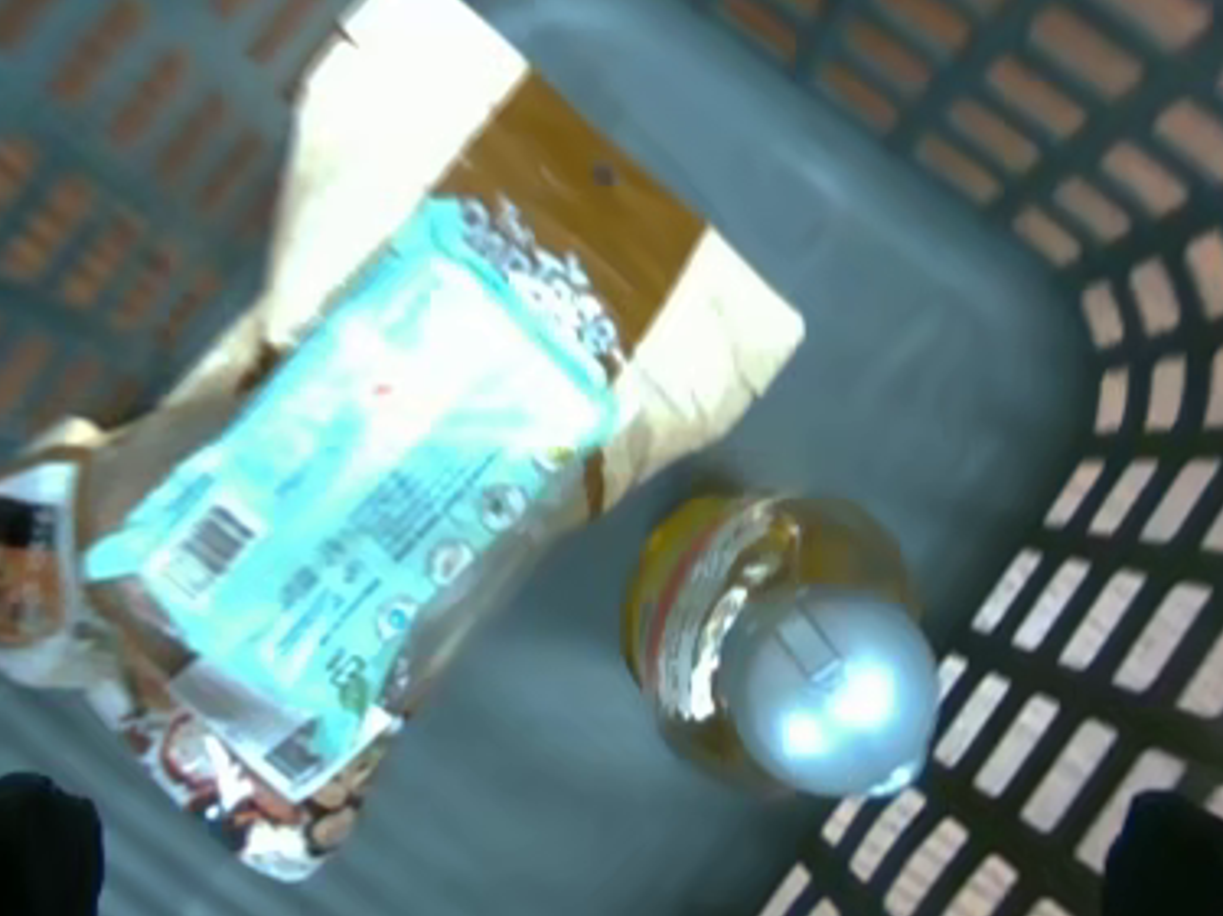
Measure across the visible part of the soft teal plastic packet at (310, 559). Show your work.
True size ≈ 13.8 cm
Opposite edges: (179, 695), (543, 321)
Apparent size = √((543 - 179)² + (695 - 321)²) = 522 px
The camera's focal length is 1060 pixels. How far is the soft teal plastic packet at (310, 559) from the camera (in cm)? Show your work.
Depth = focal length · true size / apparent size = 1060 · 13.8 / 522 = 28.0 cm
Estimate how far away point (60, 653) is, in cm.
28.0
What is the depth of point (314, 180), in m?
0.278
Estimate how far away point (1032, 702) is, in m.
0.253
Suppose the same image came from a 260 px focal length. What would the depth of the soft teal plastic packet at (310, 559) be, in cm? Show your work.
Depth = focal length · true size / apparent size = 260 · 13.8 / 522 = 6.9 cm
